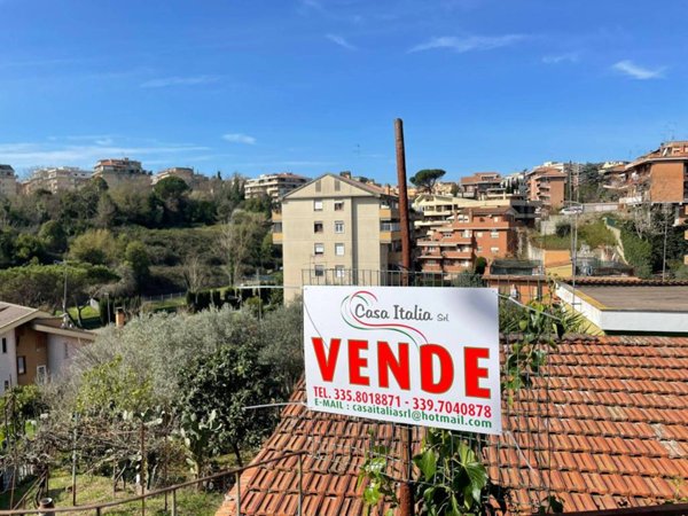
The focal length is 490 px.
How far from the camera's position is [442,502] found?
8.48 ft

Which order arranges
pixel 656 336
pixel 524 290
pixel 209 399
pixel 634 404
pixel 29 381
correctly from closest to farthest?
pixel 524 290
pixel 634 404
pixel 656 336
pixel 209 399
pixel 29 381

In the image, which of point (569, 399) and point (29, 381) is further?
point (29, 381)

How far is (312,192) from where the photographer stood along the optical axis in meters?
32.4

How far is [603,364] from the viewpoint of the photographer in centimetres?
547

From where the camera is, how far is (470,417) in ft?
8.54

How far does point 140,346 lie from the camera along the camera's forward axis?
13852mm

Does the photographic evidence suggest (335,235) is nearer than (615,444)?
No

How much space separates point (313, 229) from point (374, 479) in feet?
97.6

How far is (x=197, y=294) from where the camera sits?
34375 millimetres

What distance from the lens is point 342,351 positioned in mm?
2945

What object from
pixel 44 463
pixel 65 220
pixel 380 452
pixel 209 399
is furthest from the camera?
pixel 65 220

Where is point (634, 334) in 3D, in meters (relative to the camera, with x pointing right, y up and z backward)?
(3.64, -0.95, -6.19)

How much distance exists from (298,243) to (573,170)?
53971 mm

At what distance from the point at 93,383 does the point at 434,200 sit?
177ft

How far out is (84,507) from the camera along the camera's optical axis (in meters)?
2.70

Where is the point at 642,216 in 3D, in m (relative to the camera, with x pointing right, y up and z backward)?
(21.10, 2.96, -34.94)

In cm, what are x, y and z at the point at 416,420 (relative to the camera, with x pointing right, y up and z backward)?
(40, -89, -271)

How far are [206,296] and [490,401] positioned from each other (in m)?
33.9

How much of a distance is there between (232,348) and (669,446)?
8017 millimetres

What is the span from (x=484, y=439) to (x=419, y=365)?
0.62m

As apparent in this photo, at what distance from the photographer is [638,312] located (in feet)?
20.3

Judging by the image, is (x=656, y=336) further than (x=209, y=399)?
No
